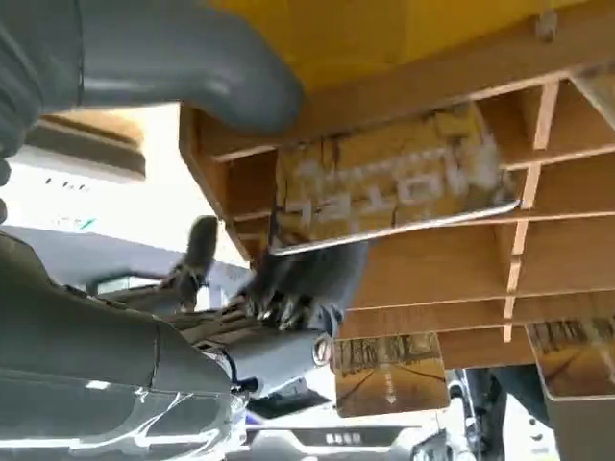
I want the one farther from the camera, point (563, 254) or point (463, 319).
Point (463, 319) is further away.
From the camera, how far is point (447, 274), in cm?
Around 16.8 cm.
What's the depth of point (547, 356) in this frame, in cm?
I'd say 17.1 cm.
How far is it from point (504, 259) over to point (547, 356), in cm?
It's about 4.9 cm.
